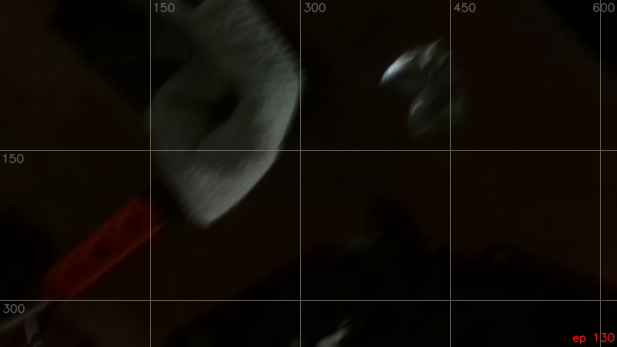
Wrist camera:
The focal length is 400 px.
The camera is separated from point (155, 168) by 418mm.
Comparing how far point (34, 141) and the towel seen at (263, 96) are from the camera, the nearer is the towel seen at (263, 96).
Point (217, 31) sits 212mm from the camera.
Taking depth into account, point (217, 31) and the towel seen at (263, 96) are 41mm apart.
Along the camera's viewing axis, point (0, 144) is 458mm out.
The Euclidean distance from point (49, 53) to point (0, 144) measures 135mm.
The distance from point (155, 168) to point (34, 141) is 148mm.
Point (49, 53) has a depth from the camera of 407mm.
